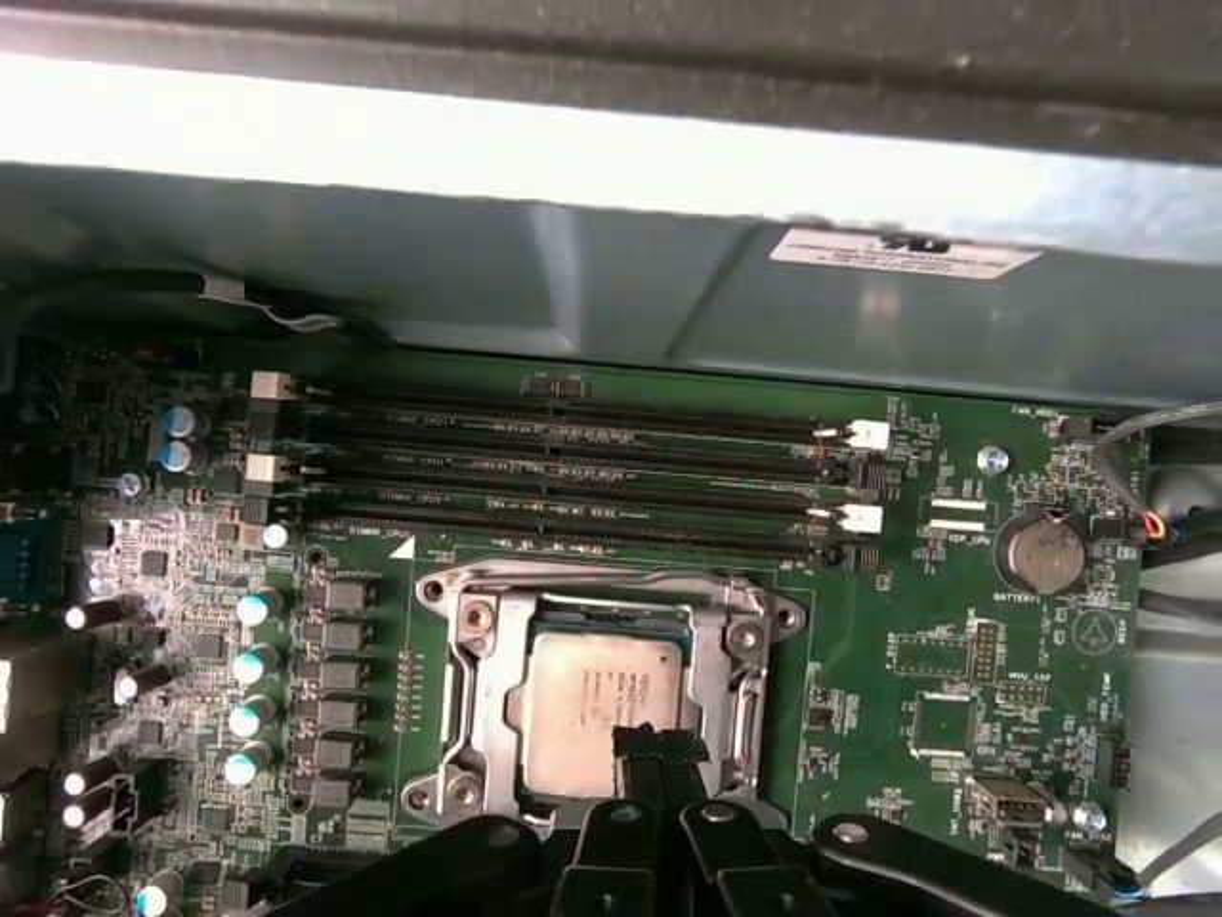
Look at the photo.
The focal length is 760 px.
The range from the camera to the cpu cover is 7.9 inches.
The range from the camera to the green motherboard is 8.0 inches.
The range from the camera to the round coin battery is 7.8 inches.
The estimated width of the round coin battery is 0.9 inches.
